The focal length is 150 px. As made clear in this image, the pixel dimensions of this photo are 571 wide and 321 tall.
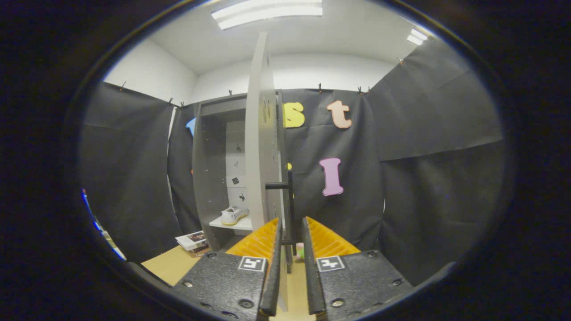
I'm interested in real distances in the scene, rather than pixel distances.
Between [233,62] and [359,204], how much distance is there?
87.90 inches

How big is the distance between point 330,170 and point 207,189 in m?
0.756

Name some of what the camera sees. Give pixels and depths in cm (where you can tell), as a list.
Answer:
- ceiling light [266,13]
- light shelf [242,225]: 55.3 cm
- tan floor [172,265]
- shoe cabinet door [263,133]

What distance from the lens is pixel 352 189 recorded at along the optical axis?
0.967m

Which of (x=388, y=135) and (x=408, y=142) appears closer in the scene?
(x=408, y=142)

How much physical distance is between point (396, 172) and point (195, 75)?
2.427 meters

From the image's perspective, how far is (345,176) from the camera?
97.3 centimetres

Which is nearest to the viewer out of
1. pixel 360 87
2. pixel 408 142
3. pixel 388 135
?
pixel 408 142

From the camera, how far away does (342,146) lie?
987mm

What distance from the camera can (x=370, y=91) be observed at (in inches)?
36.00

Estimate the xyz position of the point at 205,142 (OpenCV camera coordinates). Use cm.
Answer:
(-39.5, -12.8, 59.4)

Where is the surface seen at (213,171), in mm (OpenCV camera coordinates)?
(-381, 31, 658)

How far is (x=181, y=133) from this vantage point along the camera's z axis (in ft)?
3.378

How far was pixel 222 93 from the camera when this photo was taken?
122.1 cm

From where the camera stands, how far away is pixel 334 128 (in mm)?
1005

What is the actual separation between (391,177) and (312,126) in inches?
28.05

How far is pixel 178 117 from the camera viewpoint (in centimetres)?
103.4

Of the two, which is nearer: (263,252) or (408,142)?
(263,252)
